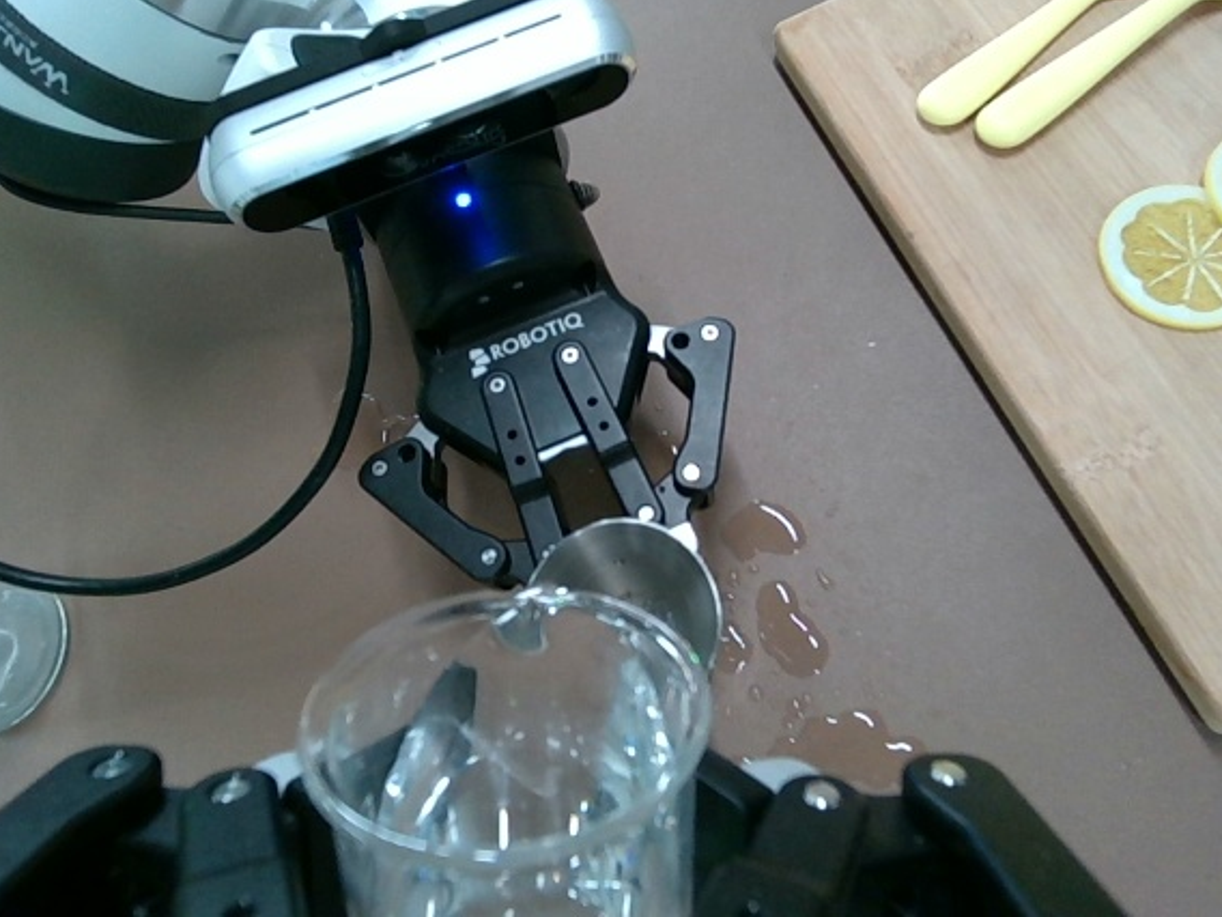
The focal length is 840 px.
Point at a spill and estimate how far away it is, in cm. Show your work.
Location: (788, 636)
Endpoints: (760, 595), (816, 674)
Size in pixels = √((816 − 760)² + (674 − 595)²) = 97 px
Real size ≈ 3.4 cm
Distance = focal length × real size ÷ size in pixels = 840 × 3.4 ÷ 97 = 29.4 cm
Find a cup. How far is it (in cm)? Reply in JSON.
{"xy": [502, 745], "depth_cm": 14.1}
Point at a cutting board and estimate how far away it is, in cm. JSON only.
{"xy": [1156, 427], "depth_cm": 28.8}
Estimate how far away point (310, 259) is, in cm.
42.1
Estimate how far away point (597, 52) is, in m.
0.206
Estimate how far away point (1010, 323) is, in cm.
31.1
